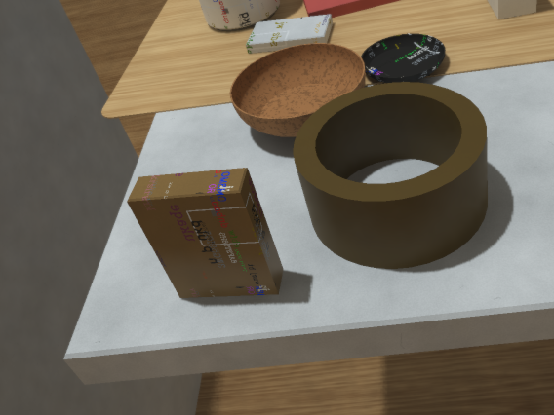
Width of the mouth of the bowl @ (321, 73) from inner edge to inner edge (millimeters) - 92 millimetres
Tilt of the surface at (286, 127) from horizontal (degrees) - 77 deg
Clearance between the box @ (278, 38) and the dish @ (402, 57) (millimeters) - 48 millimetres
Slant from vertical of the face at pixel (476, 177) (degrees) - 0 deg
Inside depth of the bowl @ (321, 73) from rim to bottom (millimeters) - 25 millimetres
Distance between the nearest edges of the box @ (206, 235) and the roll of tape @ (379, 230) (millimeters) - 26 millimetres
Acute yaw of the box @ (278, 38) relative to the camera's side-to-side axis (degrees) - 12 deg
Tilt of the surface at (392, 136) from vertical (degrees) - 0 deg
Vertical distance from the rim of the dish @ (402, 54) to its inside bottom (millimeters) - 8 millimetres
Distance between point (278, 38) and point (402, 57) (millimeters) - 113 millimetres
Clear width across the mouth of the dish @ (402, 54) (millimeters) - 60 millimetres
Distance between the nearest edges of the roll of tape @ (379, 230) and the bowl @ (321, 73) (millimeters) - 18 millimetres
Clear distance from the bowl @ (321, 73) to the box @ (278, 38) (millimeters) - 53 millimetres
